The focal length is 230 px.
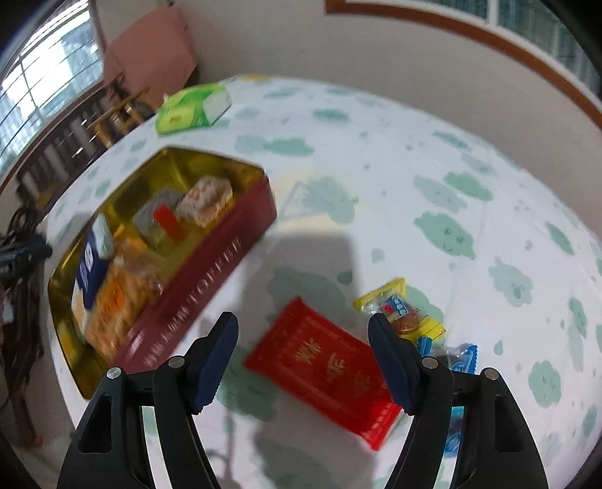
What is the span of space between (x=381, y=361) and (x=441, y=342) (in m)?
0.087

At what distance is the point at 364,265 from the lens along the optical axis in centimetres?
17.9

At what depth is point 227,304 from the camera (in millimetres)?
171

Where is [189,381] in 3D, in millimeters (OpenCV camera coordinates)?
(-39, 44, 64)

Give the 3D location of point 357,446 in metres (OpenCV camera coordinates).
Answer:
(0.036, 0.124, 0.109)

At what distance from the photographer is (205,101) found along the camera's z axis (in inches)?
12.27

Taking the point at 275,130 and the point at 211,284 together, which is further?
the point at 275,130

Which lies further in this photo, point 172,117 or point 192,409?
point 172,117

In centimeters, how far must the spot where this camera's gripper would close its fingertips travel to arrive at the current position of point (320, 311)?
3.6

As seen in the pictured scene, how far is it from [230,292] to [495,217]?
0.286 m

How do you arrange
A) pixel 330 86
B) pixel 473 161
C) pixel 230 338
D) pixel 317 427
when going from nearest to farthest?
pixel 230 338
pixel 317 427
pixel 473 161
pixel 330 86

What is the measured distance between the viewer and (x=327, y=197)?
22.0 centimetres

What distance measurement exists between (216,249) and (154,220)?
97 mm

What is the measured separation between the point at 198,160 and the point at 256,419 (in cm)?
24.6

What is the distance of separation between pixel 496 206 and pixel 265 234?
26.9 centimetres

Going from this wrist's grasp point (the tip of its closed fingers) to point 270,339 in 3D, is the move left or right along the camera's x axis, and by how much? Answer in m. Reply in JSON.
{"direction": "left", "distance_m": 0.022}

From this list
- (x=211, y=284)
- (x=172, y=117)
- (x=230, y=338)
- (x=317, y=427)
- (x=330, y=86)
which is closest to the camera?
(x=230, y=338)

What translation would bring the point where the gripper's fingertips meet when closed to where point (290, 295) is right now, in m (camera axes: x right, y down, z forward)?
(-0.010, -0.007, 0.042)

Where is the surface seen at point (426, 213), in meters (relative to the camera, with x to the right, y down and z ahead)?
(0.121, -0.040, 0.201)

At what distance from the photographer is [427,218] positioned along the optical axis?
19.8 cm

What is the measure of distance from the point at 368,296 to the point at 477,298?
10.0cm

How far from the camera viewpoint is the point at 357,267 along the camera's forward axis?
0.585ft

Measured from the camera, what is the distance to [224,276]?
17.5cm

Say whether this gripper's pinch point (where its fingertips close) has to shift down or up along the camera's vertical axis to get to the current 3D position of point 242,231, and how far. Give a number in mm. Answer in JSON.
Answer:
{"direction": "up", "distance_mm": 54}

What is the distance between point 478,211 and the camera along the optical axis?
0.198 m

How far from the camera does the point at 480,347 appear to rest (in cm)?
13.1

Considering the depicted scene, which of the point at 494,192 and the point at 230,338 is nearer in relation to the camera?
the point at 230,338
